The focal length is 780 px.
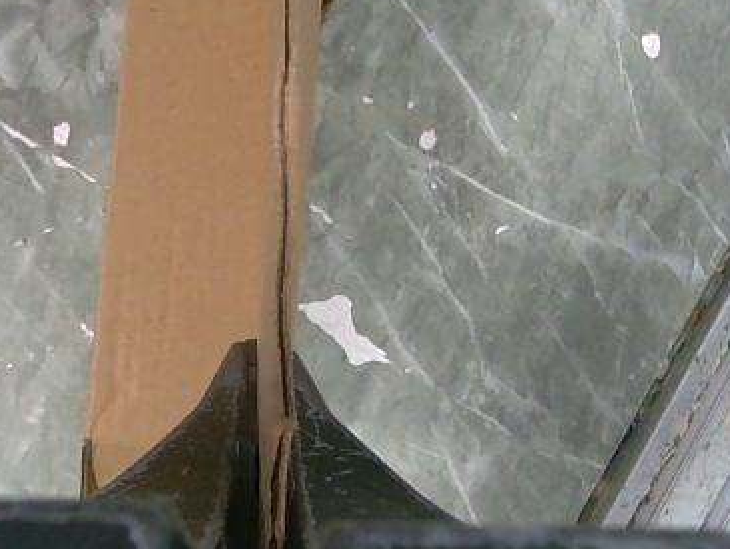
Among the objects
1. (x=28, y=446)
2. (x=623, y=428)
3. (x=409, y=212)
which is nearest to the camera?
(x=28, y=446)

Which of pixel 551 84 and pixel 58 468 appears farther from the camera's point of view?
pixel 551 84

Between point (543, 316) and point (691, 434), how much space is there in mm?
82

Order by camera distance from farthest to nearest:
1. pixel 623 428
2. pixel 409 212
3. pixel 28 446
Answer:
pixel 623 428 → pixel 409 212 → pixel 28 446

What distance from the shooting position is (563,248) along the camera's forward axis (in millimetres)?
329

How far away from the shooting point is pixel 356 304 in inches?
12.09

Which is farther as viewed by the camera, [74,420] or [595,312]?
[595,312]

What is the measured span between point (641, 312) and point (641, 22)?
121 mm

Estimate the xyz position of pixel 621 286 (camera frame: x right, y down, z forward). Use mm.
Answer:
(105, 5, 335)

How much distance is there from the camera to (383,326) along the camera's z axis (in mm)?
310

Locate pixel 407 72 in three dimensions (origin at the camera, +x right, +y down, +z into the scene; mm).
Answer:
(16, -80, 314)

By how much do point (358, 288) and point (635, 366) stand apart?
4.79 inches

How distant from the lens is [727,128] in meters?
0.35

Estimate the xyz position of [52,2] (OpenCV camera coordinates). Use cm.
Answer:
(-11.7, -10.2, 28.1)

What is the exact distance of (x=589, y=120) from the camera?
333 mm

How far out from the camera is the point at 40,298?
0.911ft

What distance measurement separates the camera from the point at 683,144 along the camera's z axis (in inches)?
13.51

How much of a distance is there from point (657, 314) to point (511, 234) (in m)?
0.07

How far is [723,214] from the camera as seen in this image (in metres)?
0.35

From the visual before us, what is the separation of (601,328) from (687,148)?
0.279ft

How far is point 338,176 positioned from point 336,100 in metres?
0.03

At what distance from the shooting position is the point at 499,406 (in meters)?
0.32
